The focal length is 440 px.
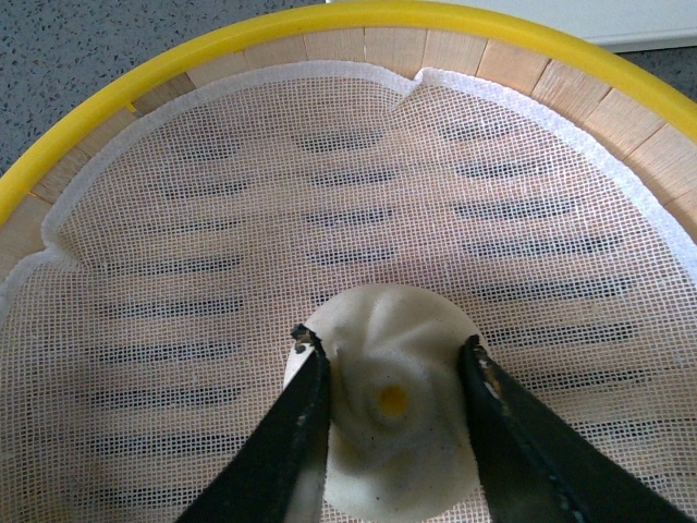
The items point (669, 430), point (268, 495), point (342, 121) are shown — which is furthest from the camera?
point (342, 121)

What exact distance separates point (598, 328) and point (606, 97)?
0.07 metres

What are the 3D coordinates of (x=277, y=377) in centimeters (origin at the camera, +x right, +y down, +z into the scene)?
(-2.1, 3.3, 13.1)

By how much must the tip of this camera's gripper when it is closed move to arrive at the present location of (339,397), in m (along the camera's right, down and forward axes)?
(-0.011, 0.005, -0.012)

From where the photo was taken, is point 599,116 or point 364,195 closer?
point 599,116

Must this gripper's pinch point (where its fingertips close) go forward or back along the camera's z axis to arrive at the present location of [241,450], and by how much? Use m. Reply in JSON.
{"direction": "back", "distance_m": 0.035}

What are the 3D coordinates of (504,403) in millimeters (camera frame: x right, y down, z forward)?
(27, 23, 75)

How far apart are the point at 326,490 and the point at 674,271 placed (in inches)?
4.34

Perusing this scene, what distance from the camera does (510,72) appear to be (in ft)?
0.41

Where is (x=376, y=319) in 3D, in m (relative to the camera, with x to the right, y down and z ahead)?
(0.006, 0.011, 0.094)

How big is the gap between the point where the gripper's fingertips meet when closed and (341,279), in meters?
0.04

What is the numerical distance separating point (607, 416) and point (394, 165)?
98mm

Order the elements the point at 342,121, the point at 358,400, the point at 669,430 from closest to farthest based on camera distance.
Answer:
the point at 358,400 → the point at 669,430 → the point at 342,121

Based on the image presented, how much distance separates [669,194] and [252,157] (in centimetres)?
12.2

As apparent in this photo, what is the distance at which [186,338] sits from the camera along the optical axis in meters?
0.13

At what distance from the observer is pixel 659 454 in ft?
0.38

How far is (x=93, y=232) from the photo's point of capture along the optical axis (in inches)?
5.21

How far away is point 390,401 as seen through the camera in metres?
0.09

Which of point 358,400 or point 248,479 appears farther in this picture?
point 358,400

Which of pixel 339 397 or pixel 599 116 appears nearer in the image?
pixel 339 397

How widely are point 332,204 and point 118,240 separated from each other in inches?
2.71

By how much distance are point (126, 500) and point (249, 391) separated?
4.4 cm

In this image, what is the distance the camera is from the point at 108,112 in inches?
4.78

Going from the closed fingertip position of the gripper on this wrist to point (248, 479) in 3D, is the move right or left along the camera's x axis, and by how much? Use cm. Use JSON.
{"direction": "left", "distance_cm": 2.3}

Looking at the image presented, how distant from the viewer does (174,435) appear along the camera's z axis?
0.12 metres

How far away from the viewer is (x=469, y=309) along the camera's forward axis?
132 mm

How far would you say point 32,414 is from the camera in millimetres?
119
